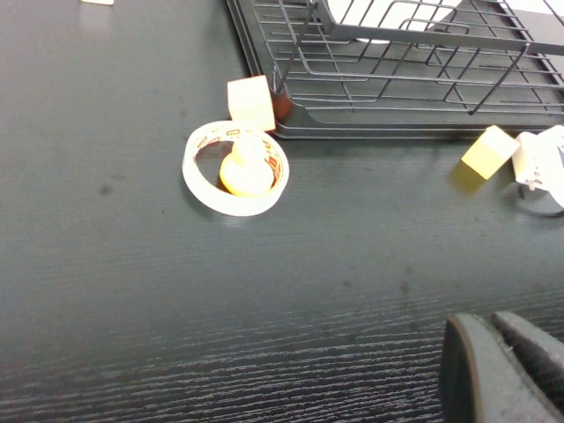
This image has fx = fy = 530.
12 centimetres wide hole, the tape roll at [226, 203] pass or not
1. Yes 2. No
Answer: 1.
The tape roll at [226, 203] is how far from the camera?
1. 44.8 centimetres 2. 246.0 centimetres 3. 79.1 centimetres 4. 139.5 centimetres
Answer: 1.
